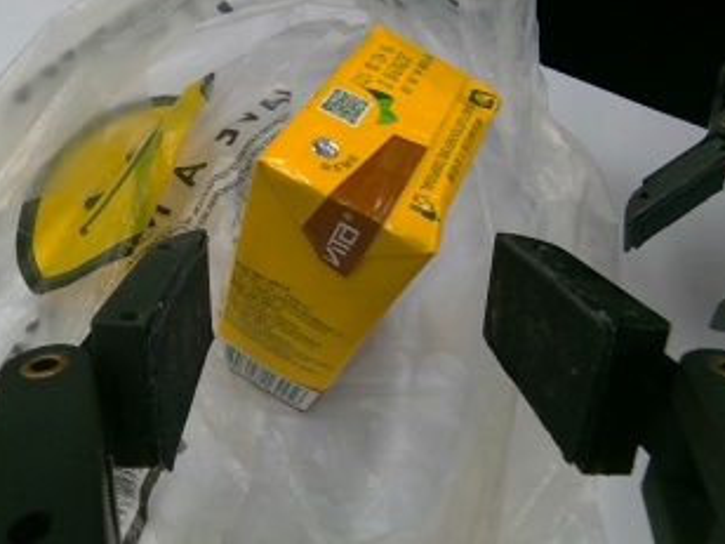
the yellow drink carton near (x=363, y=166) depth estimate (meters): 0.108
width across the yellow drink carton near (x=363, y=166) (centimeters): 4.0
